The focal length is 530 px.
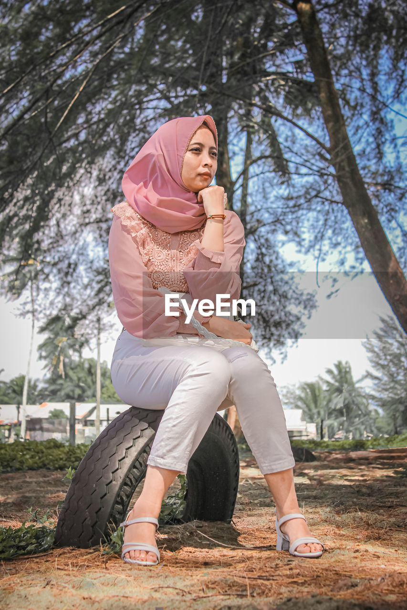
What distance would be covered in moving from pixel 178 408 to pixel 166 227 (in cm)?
74

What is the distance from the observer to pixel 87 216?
6.78 m

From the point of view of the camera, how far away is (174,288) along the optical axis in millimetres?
1875

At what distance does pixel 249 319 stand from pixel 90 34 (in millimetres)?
3704

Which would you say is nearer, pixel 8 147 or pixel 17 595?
pixel 17 595

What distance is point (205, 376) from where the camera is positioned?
4.86ft

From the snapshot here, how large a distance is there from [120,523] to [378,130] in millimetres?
5710

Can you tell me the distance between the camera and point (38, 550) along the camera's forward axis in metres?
1.55

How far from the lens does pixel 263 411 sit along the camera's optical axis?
1508mm

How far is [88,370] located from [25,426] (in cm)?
1566

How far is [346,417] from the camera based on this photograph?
31.7 ft

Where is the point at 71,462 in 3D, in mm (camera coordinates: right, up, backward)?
(-1186, -1415, -4730)

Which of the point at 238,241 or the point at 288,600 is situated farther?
the point at 238,241

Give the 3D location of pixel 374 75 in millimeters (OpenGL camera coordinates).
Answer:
(1931, 2602, -5957)

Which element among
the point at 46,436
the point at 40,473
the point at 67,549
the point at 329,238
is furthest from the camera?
the point at 46,436

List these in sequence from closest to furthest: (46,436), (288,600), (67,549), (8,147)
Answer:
(288,600), (67,549), (8,147), (46,436)

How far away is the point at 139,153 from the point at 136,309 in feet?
2.45

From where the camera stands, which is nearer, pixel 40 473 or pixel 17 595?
pixel 17 595

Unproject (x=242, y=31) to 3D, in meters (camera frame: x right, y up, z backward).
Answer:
(0.44, 3.14, -6.05)

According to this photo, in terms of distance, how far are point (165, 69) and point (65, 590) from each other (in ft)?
16.6

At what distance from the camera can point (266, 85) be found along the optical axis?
6.01m

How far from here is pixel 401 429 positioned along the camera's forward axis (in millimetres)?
7996

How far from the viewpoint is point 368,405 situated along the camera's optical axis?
352 inches
